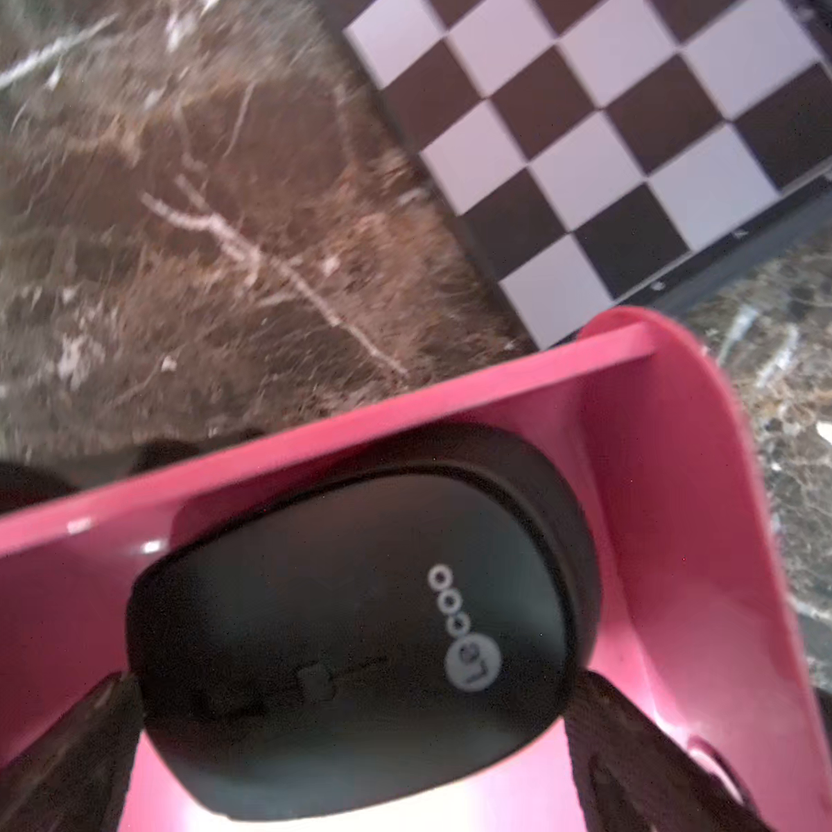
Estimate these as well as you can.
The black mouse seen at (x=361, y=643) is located 0.021 meters from the end effector's fingertips.
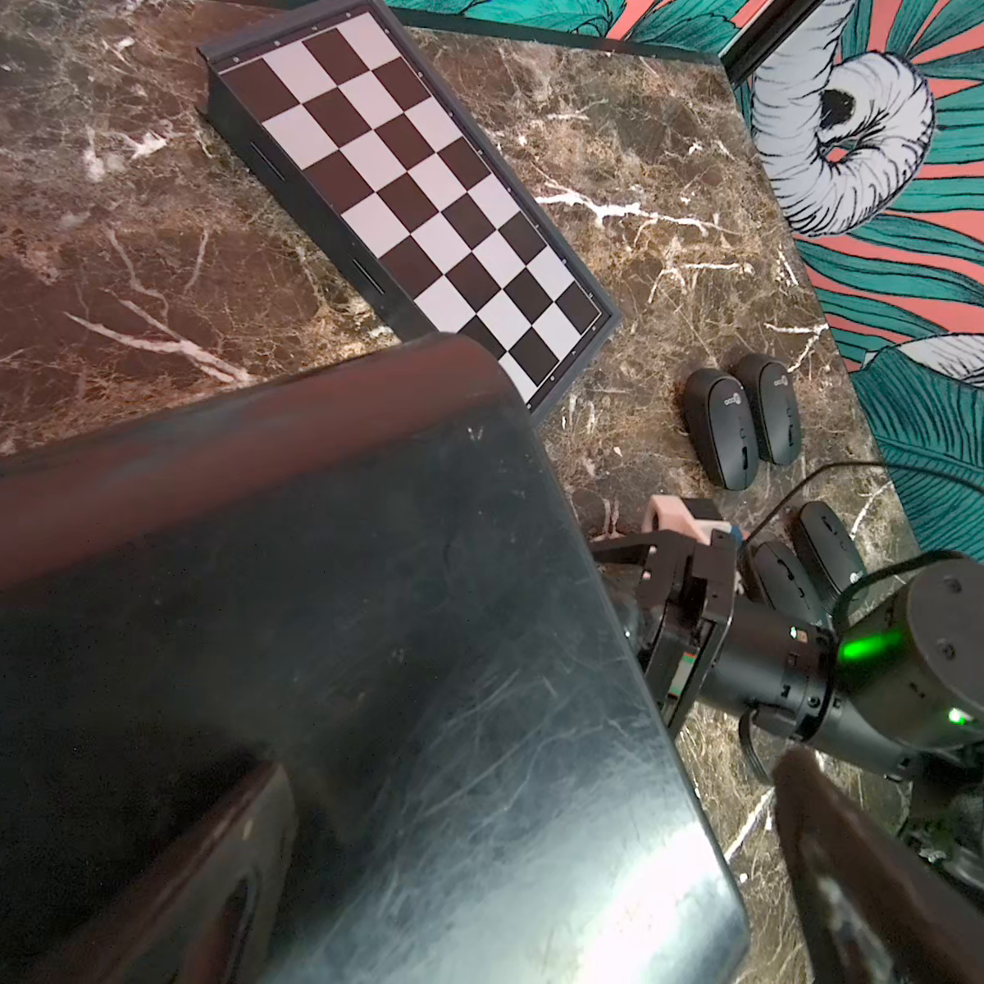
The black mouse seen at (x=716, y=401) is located 0.377 meters from the end effector's fingertips.
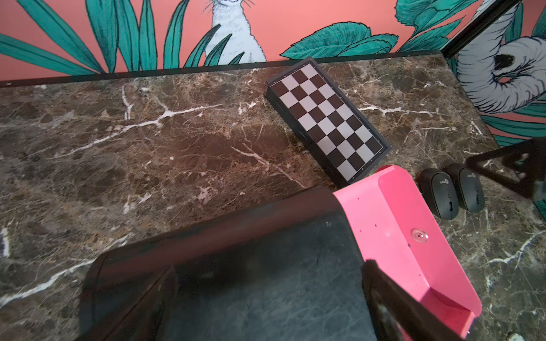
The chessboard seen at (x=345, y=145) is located 0.312 meters from the end effector's fingertips.
